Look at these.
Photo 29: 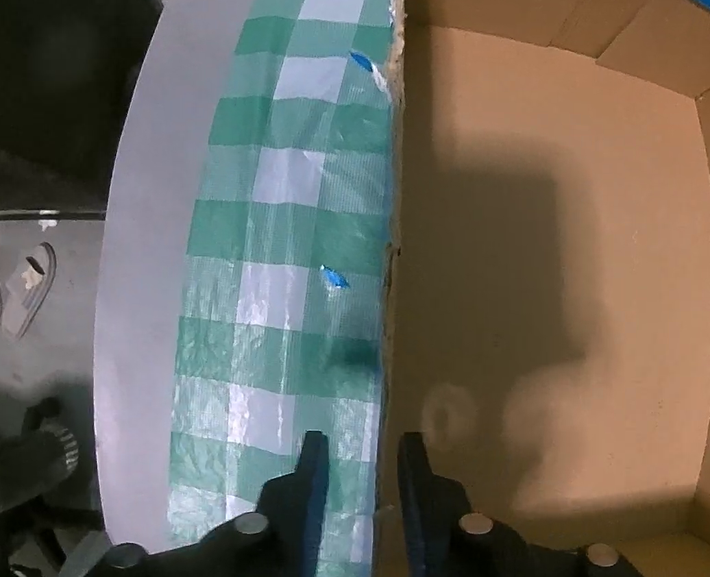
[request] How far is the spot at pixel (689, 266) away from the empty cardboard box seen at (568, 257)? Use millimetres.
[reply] 92
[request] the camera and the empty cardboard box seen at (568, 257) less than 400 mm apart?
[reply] Yes
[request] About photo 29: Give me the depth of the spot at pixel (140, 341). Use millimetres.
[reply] 196
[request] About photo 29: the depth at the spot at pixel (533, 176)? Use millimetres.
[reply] 200
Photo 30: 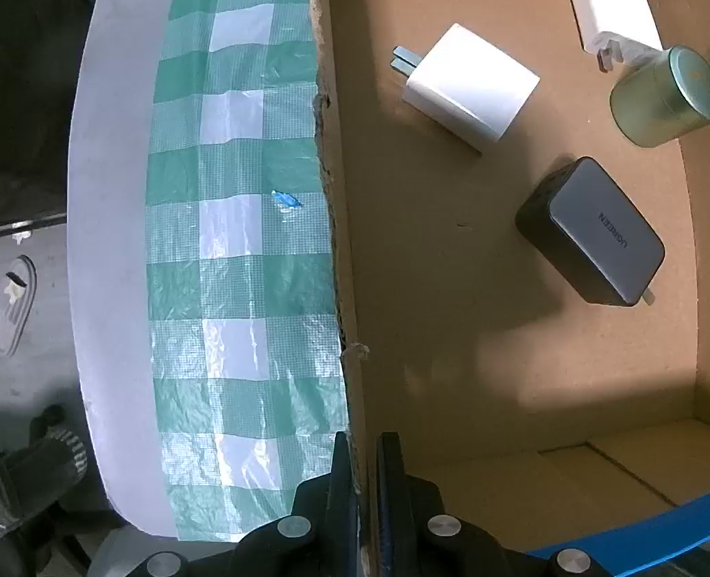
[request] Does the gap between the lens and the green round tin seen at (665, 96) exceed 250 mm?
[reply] No
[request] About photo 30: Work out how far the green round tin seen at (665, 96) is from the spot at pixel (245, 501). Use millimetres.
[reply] 306
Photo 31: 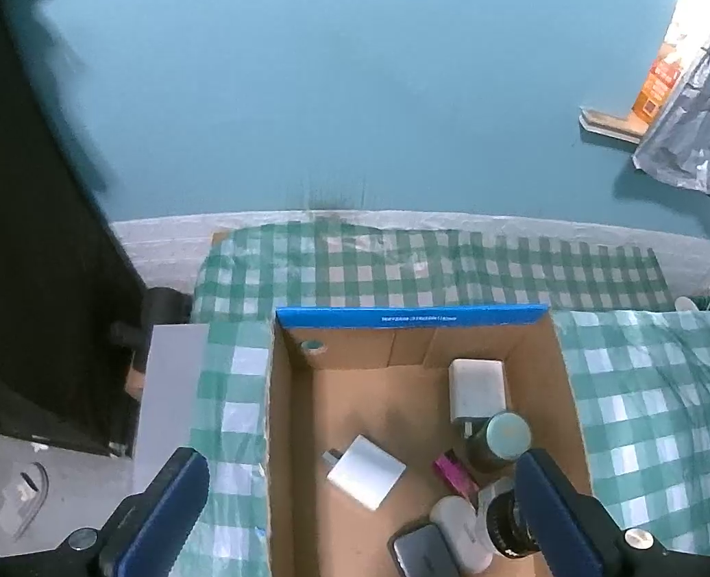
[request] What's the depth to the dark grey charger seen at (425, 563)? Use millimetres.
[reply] 273
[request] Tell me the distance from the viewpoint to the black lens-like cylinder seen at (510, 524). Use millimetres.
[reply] 259
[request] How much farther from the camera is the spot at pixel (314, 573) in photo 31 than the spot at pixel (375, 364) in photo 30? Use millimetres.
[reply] 97
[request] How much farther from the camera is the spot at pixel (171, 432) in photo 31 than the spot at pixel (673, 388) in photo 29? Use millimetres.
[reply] 170
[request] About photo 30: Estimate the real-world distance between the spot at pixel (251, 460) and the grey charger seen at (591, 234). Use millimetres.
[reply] 196
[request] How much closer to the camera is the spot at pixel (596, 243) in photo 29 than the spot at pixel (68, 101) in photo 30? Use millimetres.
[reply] 419
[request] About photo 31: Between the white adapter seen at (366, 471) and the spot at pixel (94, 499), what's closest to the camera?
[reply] white adapter seen at (366, 471)
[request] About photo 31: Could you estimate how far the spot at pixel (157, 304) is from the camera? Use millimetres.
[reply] 1028
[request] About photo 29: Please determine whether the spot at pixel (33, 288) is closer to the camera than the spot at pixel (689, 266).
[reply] No
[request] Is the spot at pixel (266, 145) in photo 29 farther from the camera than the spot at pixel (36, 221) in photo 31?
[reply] No
